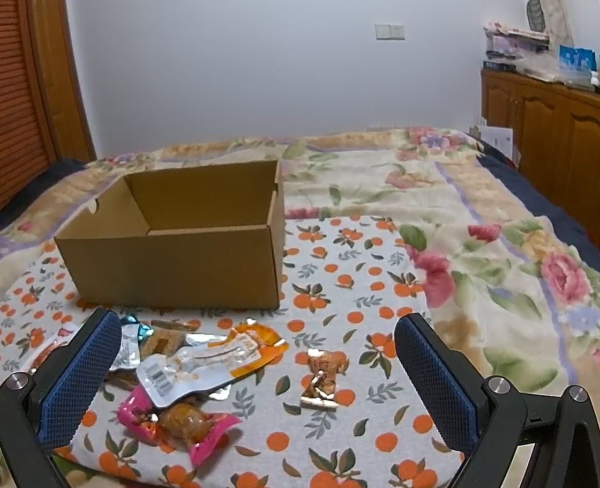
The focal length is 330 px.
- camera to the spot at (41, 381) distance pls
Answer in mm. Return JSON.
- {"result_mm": 60}
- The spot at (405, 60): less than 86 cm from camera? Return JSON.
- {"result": false}
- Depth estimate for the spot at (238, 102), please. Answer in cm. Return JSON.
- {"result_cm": 179.3}
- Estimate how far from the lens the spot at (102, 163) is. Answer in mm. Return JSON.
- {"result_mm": 1075}
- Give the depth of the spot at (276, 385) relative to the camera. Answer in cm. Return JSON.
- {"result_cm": 32.9}
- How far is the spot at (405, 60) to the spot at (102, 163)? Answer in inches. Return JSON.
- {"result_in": 66.1}
